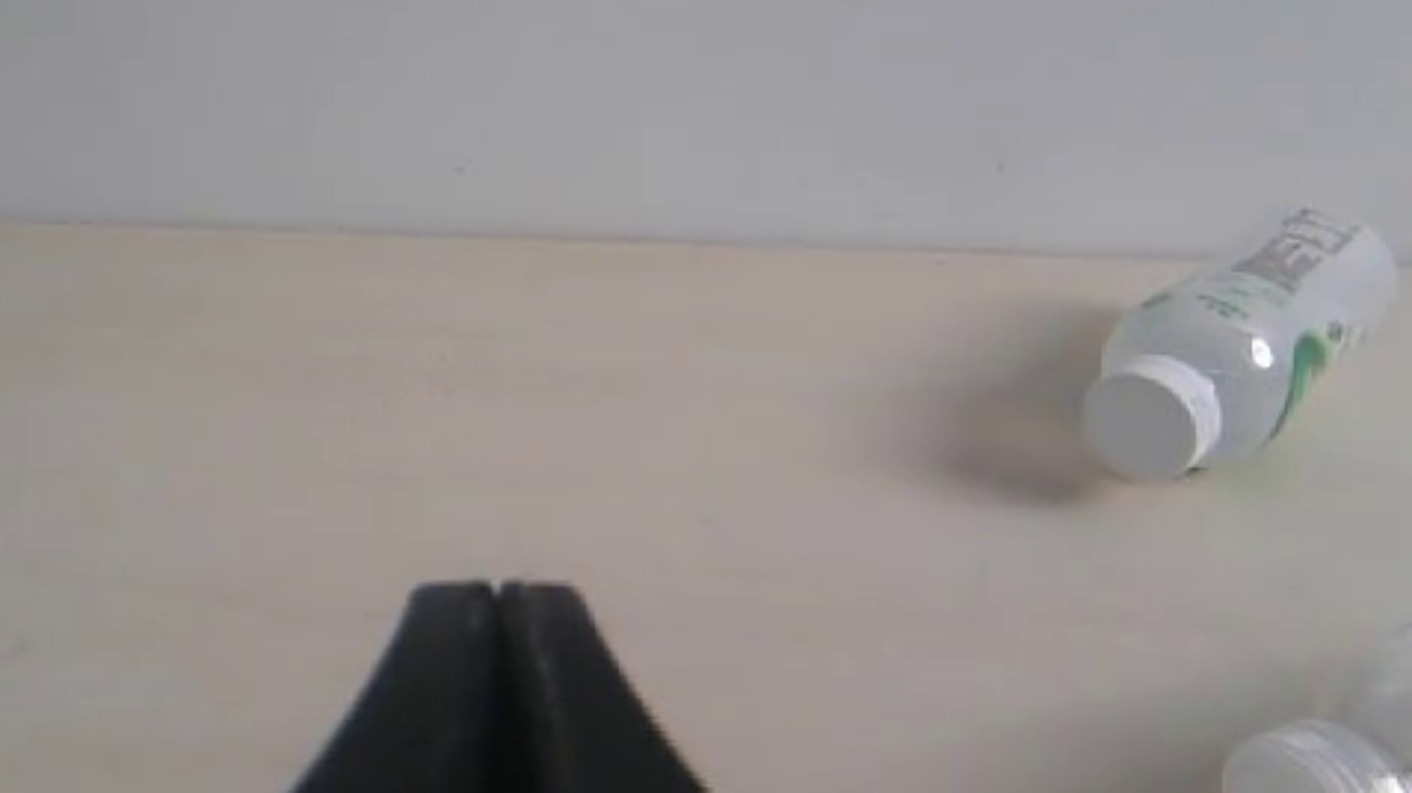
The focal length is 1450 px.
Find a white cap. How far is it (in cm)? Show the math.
Location: (1155, 418)
Edge pixels: (1152, 356), (1152, 477)
Span in pixels = 477 - 356 = 121 px
Real span ≈ 4.1 cm
Depth = focal length * real span / span in pixels = 1450 * 4.1 / 121 = 49.1 cm
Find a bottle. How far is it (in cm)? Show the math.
Location: (1206, 368)
Edge pixels: (1196, 277), (1284, 420)
Span in pixels = sqrt((1284 - 1196)^2 + (420 - 277)^2) = 168 px
Real span ≈ 5.7 cm
Depth = focal length * real span / span in pixels = 1450 * 5.7 / 168 = 49.2 cm
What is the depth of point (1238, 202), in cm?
69.2
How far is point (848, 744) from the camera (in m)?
0.406
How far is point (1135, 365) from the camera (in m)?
0.494
